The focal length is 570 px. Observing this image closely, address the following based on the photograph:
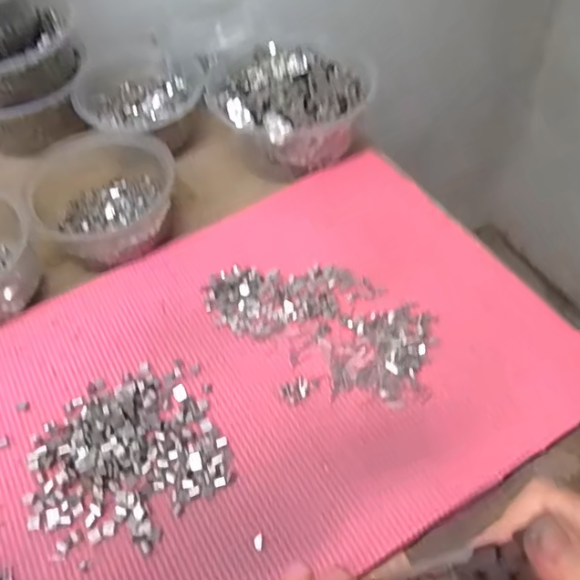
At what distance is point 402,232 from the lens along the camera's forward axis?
1.433ft

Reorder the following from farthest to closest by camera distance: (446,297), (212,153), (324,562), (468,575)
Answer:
(212,153), (446,297), (324,562), (468,575)

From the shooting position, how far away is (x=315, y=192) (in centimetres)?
47.2

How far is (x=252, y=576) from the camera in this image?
30.3 cm

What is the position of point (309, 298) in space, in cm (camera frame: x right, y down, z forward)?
(1.4, 0.6, 40.8)

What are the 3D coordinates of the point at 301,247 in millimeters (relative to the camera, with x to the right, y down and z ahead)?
(9, -32, 436)

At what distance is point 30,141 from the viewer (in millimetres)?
523

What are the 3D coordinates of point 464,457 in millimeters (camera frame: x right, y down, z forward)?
(103, 98, 336)

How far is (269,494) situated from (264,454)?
24mm

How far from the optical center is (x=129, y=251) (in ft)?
1.446

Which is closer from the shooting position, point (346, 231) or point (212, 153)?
point (346, 231)

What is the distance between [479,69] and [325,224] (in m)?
0.735

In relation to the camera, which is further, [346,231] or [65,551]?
[346,231]

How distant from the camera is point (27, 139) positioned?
20.47 inches

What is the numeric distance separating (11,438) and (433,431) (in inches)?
10.29

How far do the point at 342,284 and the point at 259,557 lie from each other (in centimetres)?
19.0

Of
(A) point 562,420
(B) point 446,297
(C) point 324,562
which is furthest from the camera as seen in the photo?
(B) point 446,297

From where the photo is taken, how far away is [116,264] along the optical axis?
438mm

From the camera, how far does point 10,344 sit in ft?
1.317

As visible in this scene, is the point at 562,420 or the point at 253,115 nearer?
the point at 562,420

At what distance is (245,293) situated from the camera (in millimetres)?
414

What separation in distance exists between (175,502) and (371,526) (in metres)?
0.112

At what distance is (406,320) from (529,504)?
163 millimetres
